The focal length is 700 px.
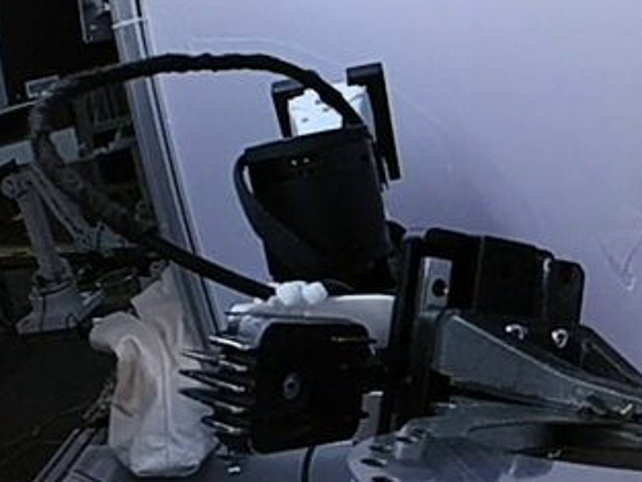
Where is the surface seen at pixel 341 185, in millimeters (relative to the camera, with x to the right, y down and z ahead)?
(8, -23, 286)

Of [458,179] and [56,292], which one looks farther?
[56,292]

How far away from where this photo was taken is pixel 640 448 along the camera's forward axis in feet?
0.533

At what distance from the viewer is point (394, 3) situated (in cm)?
69.8

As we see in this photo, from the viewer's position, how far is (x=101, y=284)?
1.380 metres

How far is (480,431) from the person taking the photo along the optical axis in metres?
0.186

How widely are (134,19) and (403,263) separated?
0.608m

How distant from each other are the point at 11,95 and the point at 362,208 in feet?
2.123

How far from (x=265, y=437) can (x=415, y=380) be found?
67mm

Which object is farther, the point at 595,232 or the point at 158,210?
the point at 158,210

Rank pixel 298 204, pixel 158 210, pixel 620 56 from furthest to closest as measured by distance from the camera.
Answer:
pixel 158 210 > pixel 620 56 > pixel 298 204

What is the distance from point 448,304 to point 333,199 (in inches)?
2.97

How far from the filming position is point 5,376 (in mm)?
3231

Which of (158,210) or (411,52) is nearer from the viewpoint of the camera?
(411,52)

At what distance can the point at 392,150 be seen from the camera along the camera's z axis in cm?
57.6

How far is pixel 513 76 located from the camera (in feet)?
2.295

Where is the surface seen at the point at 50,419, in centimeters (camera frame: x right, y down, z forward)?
(-113.1, 71.8, 267.8)

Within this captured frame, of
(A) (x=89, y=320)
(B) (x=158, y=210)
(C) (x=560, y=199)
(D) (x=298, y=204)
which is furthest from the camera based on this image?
(A) (x=89, y=320)

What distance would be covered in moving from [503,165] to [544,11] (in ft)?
0.566

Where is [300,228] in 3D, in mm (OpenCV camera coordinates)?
(-8, -5, 288)

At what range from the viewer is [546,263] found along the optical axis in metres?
0.236

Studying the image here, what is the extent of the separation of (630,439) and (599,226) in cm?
61.8

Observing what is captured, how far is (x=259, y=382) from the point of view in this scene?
16.6 centimetres
